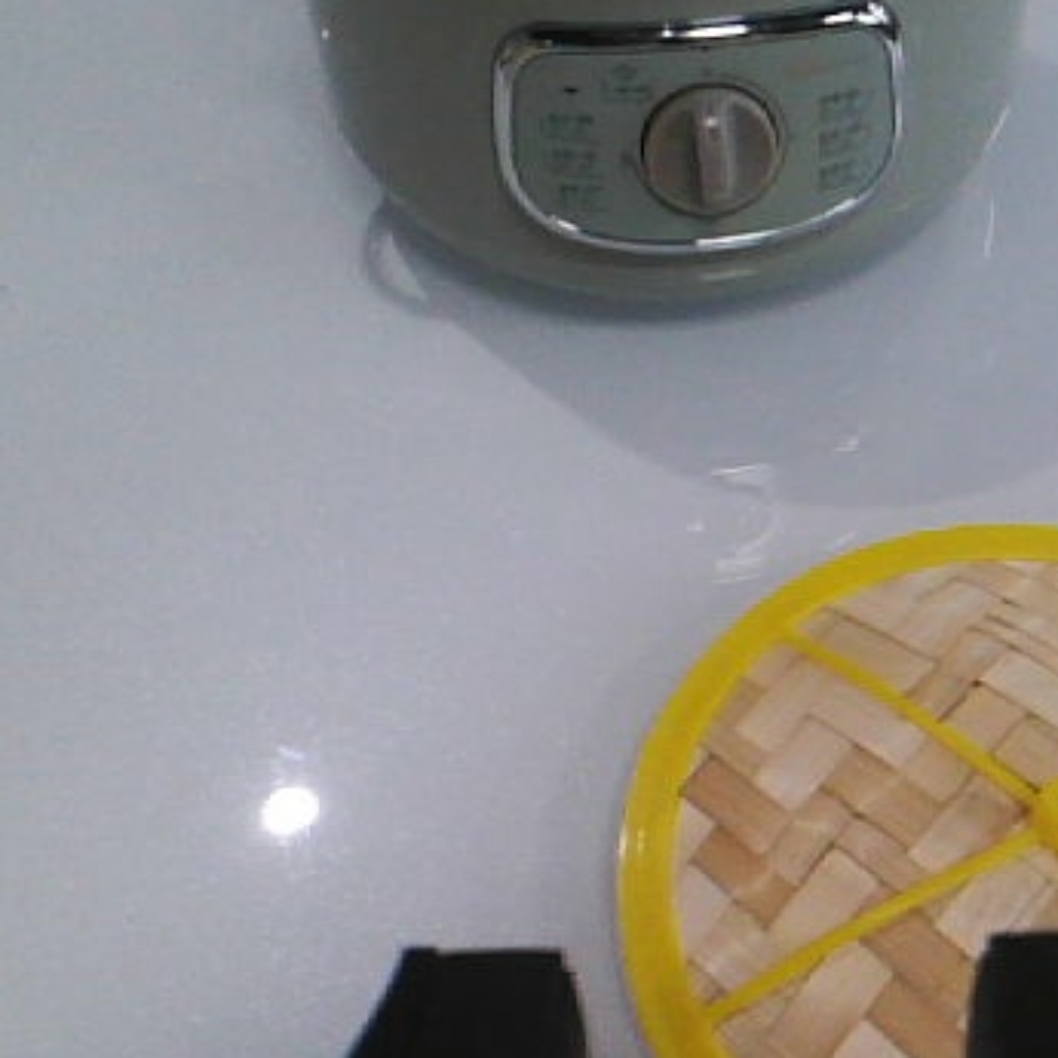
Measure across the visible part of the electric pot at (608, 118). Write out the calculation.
Actual size ≈ 21.9 cm
Edge pixels: (341, 121), (998, 121)
Apparent size = 998 - 341 = 657 px
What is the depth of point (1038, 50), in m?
0.615
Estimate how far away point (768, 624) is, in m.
0.431
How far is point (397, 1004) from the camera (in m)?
0.095
